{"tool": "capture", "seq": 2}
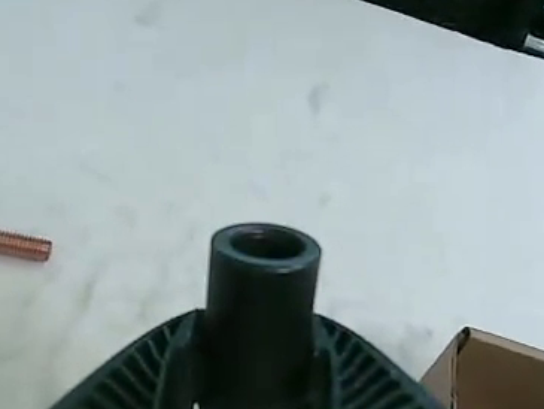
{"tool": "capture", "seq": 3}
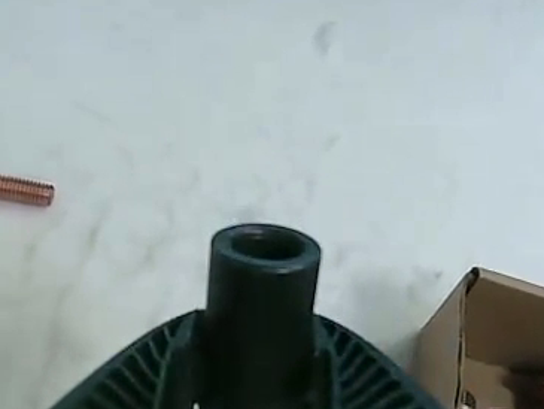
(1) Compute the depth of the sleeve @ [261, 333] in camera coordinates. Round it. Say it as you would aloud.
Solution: twelve centimetres
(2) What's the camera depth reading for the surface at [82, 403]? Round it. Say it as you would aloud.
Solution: ten centimetres
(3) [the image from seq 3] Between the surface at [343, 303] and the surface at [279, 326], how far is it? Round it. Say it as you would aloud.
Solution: sixteen centimetres
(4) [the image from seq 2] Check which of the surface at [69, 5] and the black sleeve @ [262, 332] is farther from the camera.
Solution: the surface at [69, 5]
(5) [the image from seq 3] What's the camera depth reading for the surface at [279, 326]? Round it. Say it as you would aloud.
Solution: twelve centimetres
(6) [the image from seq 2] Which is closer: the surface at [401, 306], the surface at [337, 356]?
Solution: the surface at [337, 356]
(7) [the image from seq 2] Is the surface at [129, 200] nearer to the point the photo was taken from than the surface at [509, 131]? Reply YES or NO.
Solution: YES
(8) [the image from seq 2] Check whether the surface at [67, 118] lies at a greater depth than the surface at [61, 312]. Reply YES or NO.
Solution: YES
